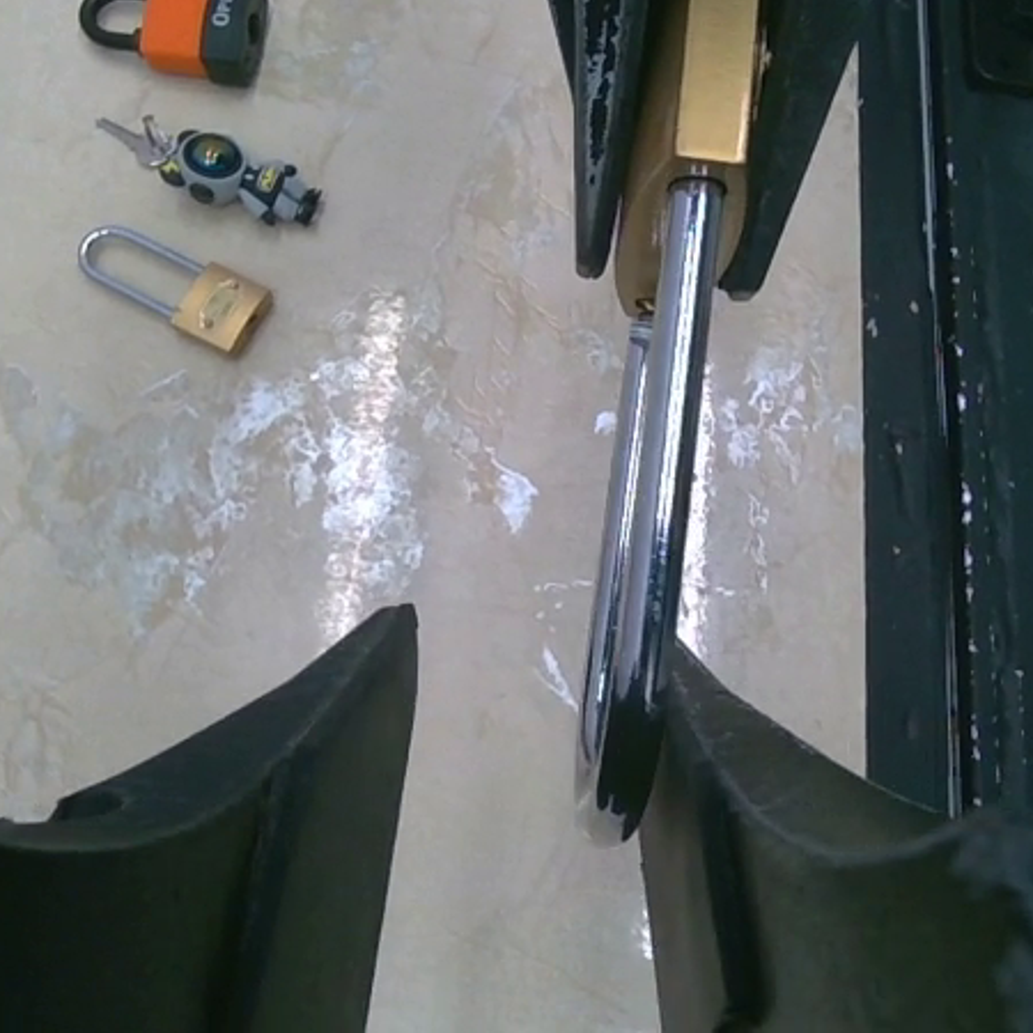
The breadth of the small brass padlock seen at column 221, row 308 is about 2.5 cm.
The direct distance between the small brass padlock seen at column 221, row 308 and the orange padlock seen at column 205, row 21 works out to 12.0 cm.
